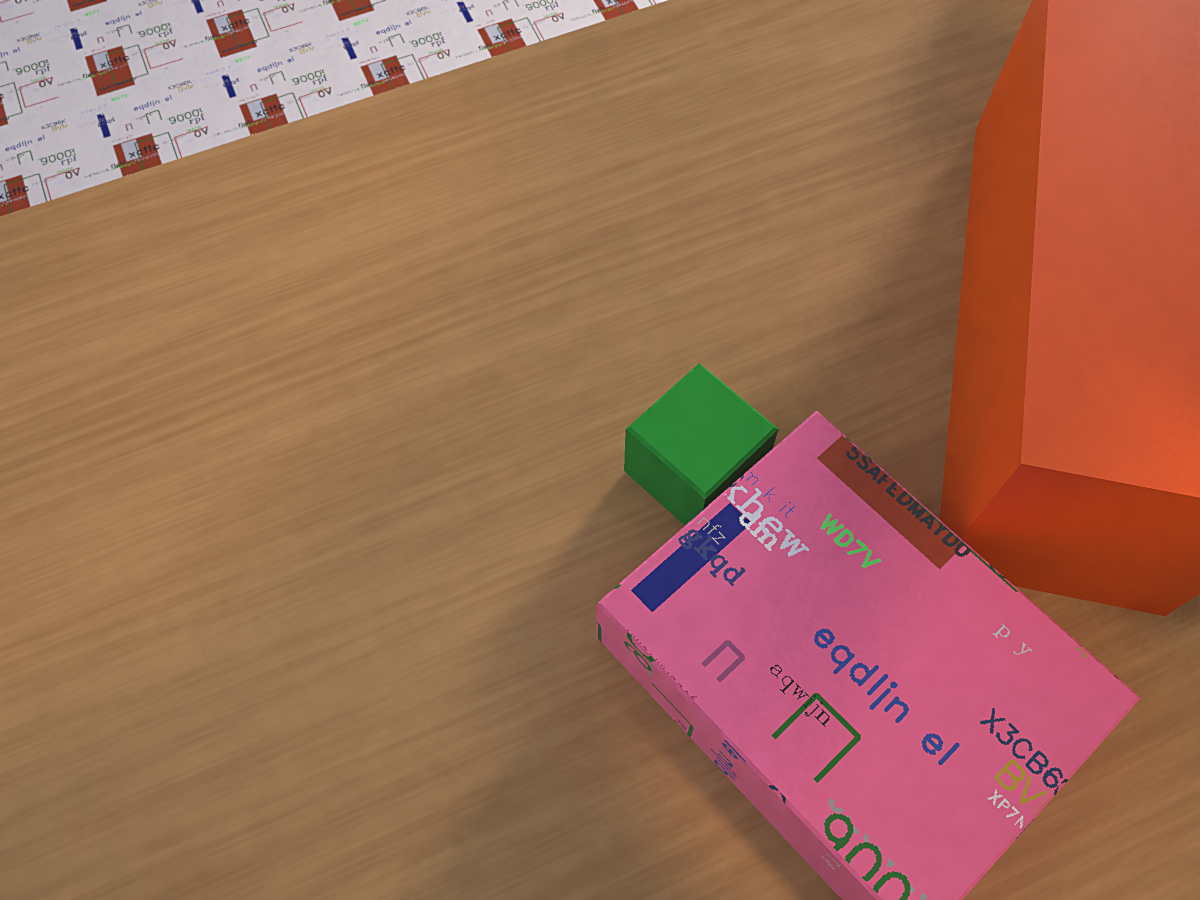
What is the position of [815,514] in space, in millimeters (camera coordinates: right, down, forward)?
(49, 15, 254)

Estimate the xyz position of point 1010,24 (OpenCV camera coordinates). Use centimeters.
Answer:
(13.3, -13.8, 35.8)

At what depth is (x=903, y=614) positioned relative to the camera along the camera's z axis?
0.798 ft

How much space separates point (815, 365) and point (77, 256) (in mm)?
213

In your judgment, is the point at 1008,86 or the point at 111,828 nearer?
the point at 111,828

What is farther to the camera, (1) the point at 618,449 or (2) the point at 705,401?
(1) the point at 618,449

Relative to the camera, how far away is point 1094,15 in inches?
10.74

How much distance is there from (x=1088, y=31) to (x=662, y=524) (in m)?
0.160

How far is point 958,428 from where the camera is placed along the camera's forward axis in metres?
0.282

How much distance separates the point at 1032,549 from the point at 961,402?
47 mm

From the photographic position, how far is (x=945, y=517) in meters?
0.277

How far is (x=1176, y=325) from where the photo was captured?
0.234 meters

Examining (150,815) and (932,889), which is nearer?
(932,889)

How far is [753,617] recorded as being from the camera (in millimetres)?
243

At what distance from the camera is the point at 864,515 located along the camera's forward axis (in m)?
0.253

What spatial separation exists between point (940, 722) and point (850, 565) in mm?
38

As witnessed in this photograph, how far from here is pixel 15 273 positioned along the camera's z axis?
0.317 metres
